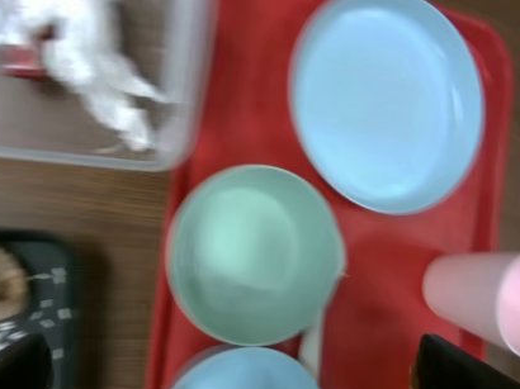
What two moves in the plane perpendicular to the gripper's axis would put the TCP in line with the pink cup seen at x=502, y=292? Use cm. right by 18.5, down by 10.4
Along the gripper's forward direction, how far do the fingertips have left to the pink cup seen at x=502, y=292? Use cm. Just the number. 15.9
